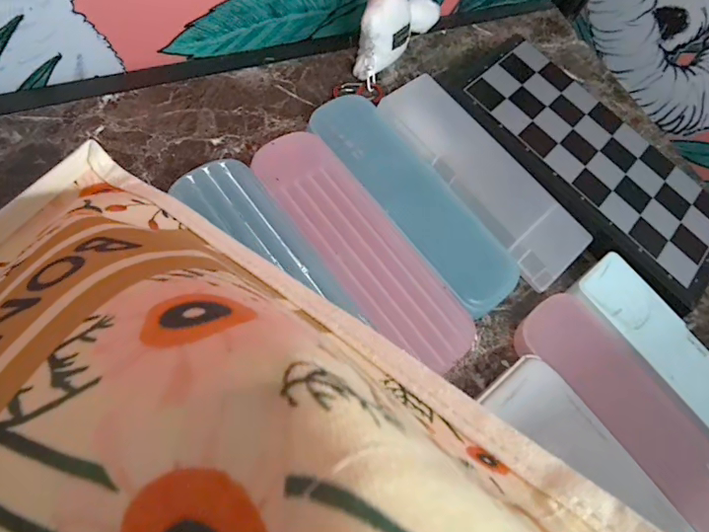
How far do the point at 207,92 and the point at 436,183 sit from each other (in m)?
0.212

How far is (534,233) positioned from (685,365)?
6.09 inches

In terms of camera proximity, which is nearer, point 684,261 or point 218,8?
point 218,8

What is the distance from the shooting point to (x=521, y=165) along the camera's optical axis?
0.616 metres

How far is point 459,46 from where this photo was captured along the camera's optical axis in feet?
2.353

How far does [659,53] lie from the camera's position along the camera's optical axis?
0.819 meters

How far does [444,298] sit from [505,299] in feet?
0.222

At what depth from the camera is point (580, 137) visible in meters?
0.658

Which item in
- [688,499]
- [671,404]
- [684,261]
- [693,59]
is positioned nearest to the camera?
[688,499]

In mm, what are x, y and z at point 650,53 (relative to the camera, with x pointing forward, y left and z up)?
(830, -354, 242)

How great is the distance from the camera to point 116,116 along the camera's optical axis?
0.520 meters

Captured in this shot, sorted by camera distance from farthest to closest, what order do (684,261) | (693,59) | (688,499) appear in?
(693,59)
(684,261)
(688,499)

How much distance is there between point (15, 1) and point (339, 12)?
1.045 feet

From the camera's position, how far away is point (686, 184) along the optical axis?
68.1 centimetres

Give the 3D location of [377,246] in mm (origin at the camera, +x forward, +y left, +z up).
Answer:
(524, -15, 15)

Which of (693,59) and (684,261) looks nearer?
(684,261)

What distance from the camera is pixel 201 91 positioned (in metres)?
0.565

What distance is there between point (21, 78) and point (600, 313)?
0.508 m

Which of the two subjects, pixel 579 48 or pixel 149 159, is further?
pixel 579 48

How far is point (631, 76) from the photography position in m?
0.855

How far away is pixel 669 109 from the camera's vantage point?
83.0 cm

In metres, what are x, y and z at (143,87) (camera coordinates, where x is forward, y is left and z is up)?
(0.549, 0.182, 0.143)

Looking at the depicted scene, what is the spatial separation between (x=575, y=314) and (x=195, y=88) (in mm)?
366
